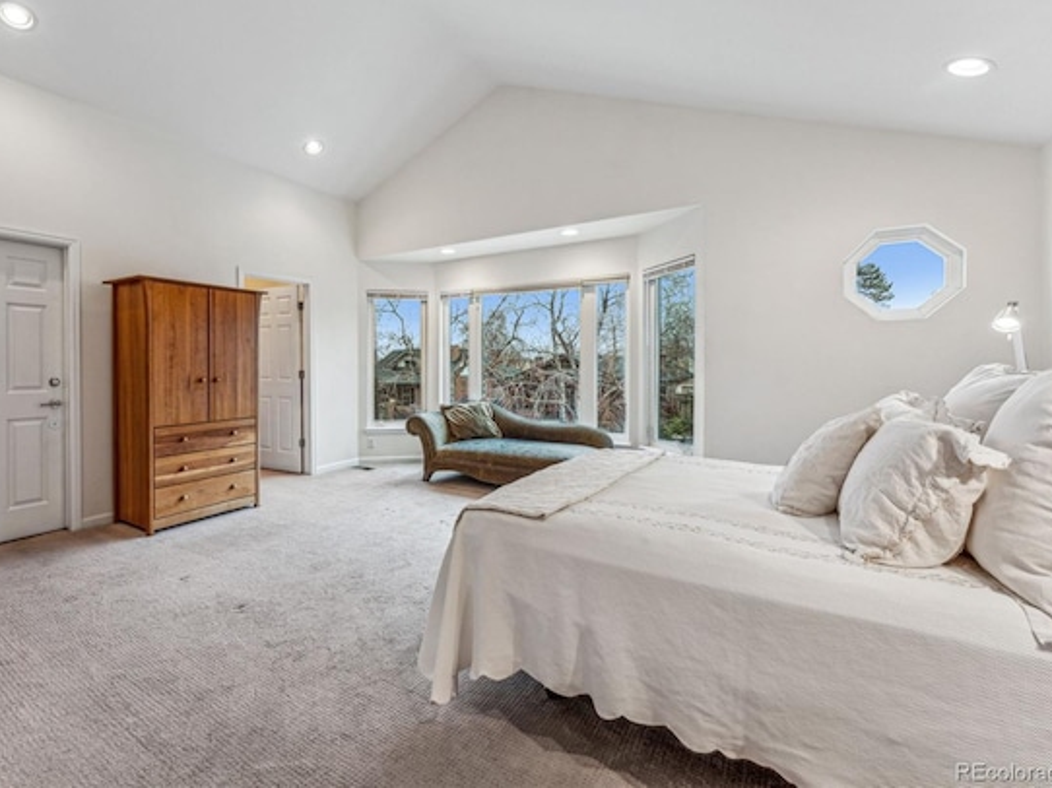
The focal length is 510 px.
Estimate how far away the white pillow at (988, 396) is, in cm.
162.4
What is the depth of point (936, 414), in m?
1.764
